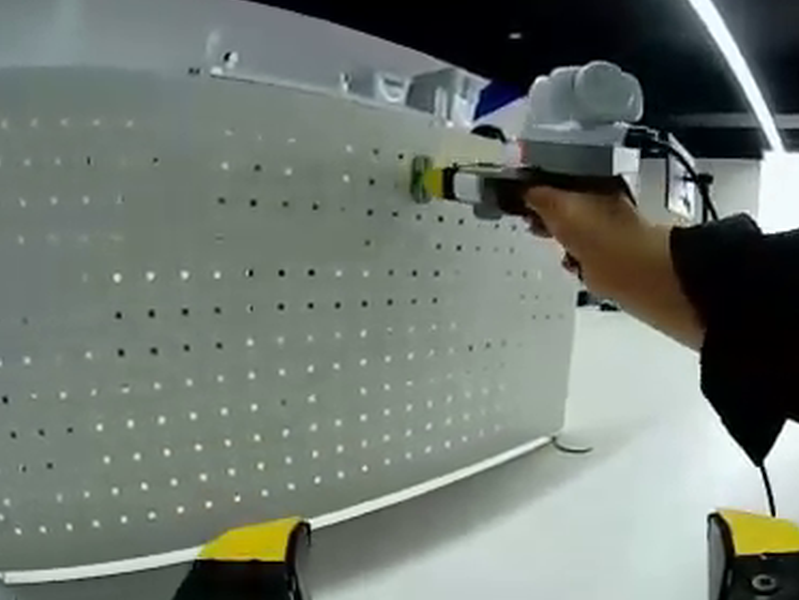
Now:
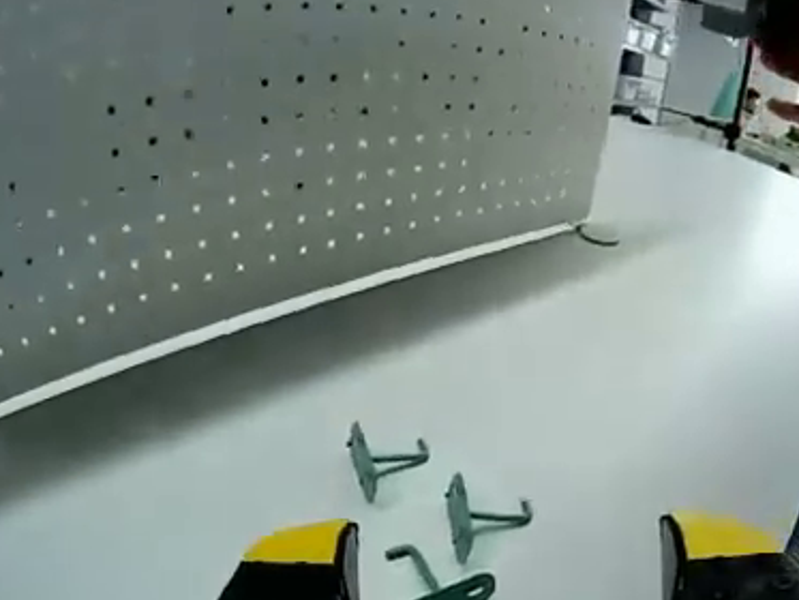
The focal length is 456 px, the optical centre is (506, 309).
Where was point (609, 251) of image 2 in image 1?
[584, 458]
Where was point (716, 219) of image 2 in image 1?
[683, 404]
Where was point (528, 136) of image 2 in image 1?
[502, 369]
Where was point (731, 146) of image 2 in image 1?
hidden
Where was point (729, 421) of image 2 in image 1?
[697, 591]
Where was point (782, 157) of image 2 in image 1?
hidden
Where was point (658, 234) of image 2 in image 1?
[628, 433]
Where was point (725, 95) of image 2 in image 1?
hidden
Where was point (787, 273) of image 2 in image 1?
hidden
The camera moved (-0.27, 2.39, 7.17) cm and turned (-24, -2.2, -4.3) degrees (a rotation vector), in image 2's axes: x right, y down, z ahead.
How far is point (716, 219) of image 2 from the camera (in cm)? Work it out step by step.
Match in image 1: (683, 404)
Lens distortion: too large to triangulate
Depth by eye: about 73.7 cm
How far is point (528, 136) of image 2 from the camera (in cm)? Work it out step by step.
Match in image 1: (502, 369)
Lens distortion: too large to triangulate
Depth by eye: about 42.9 cm
